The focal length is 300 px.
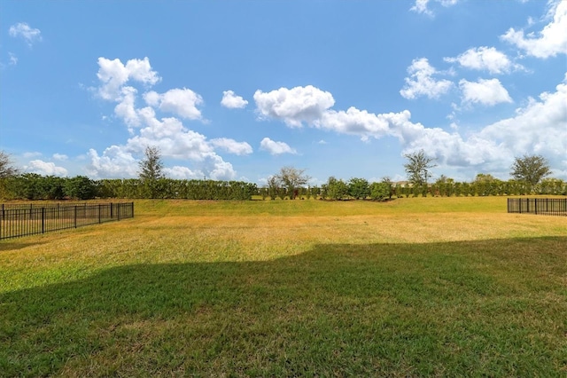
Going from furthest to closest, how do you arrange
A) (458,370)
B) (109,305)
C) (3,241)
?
1. (3,241)
2. (109,305)
3. (458,370)

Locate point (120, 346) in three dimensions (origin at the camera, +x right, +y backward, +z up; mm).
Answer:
(-1441, -2613, -1386)

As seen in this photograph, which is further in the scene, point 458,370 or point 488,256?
point 488,256

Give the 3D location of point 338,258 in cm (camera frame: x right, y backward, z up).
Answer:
(112, -598, -140)

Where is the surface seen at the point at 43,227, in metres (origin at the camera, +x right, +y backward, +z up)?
(-9.09, -11.24, -1.46)

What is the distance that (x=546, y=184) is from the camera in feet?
99.7

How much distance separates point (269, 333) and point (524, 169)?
50809 mm

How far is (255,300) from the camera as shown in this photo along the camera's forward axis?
3.66m

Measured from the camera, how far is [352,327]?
2898mm

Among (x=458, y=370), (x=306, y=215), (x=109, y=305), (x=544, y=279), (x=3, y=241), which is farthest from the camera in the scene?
(x=306, y=215)

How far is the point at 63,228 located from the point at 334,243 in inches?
424

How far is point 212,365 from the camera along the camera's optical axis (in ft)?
7.68

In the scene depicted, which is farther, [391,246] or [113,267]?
[391,246]

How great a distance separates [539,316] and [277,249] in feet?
15.4

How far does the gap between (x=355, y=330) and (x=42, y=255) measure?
709 cm

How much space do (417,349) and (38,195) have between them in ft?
93.9

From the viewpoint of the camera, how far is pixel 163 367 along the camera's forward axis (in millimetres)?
2326

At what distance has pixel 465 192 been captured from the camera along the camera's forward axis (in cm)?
2891

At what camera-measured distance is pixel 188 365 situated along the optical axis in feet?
7.69

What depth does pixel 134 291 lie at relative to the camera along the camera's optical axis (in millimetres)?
4031

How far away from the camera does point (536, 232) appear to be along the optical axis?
9.54m

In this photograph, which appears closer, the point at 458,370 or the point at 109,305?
the point at 458,370

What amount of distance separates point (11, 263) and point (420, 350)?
735 centimetres
